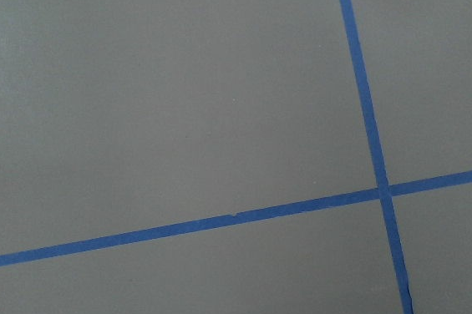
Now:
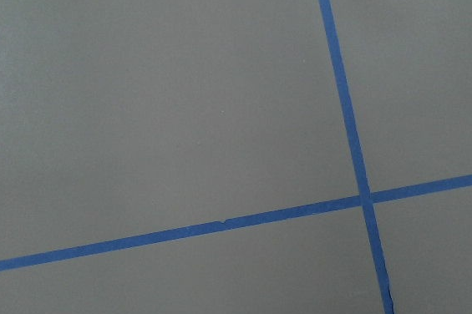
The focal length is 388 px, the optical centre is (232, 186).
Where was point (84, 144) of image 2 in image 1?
[90, 134]
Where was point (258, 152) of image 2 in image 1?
[271, 142]
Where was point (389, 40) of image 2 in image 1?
[410, 24]
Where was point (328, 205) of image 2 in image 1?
[345, 197]
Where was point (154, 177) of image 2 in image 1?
[163, 168]
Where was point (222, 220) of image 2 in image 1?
[234, 214]
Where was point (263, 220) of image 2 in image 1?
[276, 214]
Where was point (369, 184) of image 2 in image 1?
[388, 176]
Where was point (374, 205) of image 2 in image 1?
[393, 198]
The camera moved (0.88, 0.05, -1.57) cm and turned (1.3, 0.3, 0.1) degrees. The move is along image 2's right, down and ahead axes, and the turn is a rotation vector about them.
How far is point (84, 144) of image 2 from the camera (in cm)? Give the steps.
Match in image 1: (90, 134)
Lens distortion: small
With the camera's turn undone = (90, 134) rotated by (-1.3, -0.3, -0.1) degrees = (88, 143)
Shift in x = 88 - 84 = 4 px, too small to triangulate
Depth by eye ≈ 38.5 cm
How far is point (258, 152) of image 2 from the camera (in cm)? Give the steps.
Match in image 1: (271, 142)
Lens distortion: small
With the camera's turn undone = (271, 142) rotated by (-1.3, -0.3, -0.1) degrees = (269, 151)
Shift in x = 269 - 258 = 11 px
Pixels from centre = 269 - 232 = 37 px
Depth = (focal length · move right - pixels from centre · move ahead) / shift = (388 · 0.88 - 37 · (-1.57)) / 11 = (341.44 - (-58.09)) / 11 = 399.53 / 11 = 36.3 cm
